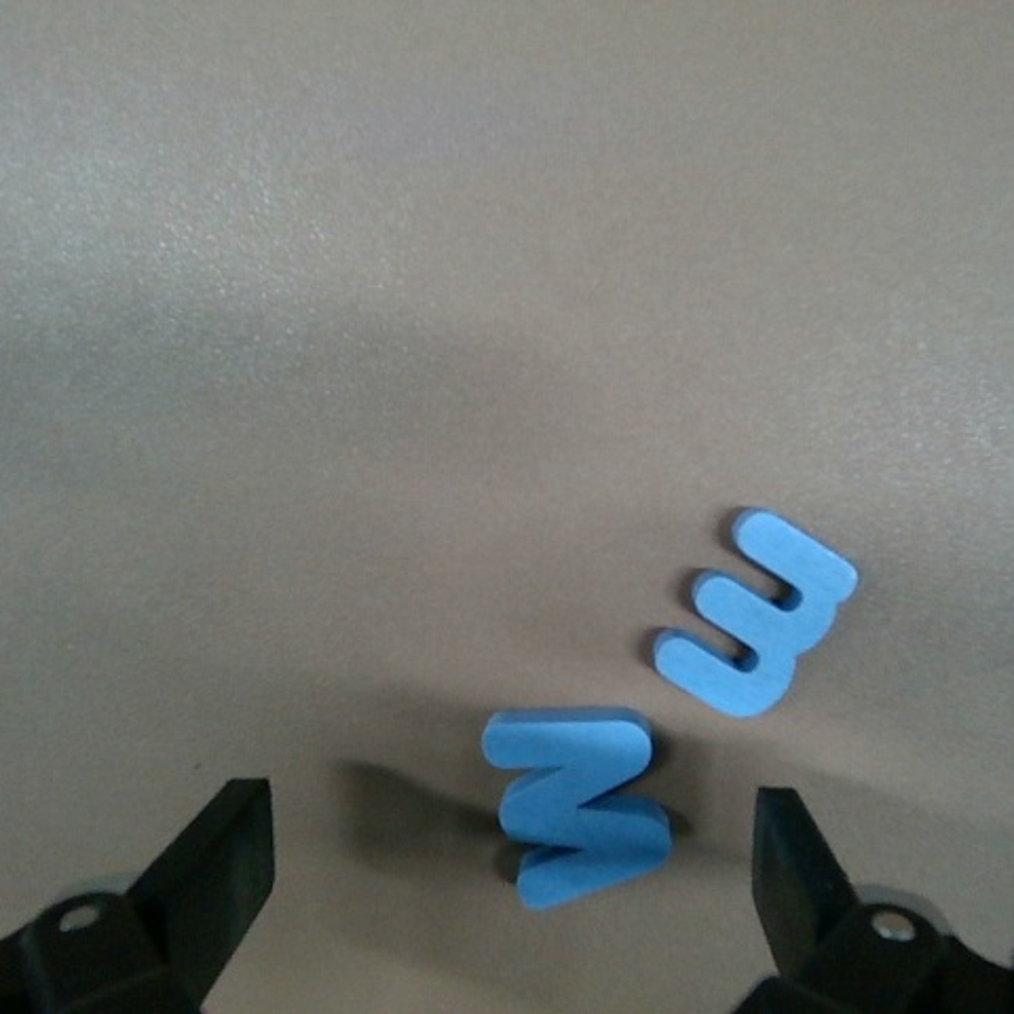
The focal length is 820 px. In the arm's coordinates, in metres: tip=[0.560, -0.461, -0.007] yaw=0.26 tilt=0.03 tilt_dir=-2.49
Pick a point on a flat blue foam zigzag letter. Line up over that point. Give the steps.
Flat blue foam zigzag letter: pixel (575, 808)
Where the gripper would land: (514, 825)
Error right in the picture ~ 0.012 m
Error up in the picture ~ 0.007 m
Picture right, in the arm's axes = (cos(yaw), sin(yaw)) = (cos(0.26), sin(0.26)) = (0.966, 0.257)
Picture up, in the arm's axes = (-sin(yaw), cos(yaw)) = (-0.257, 0.966)
Move = error right * picture right + error up * picture up = 0.012 * (0.966, 0.257) + 0.007 * (-0.257, 0.966) = (0.010, 0.010) m
Goal = tip + move = (0.560, -0.461) + (0.010, 0.010) = (0.570, -0.451) m
Length of the move = sqrt(0.010**2 + 0.010**2) = 0.014 m
Lined up before the move (within 0.02 m)? 0.014 < 0.02, so yes
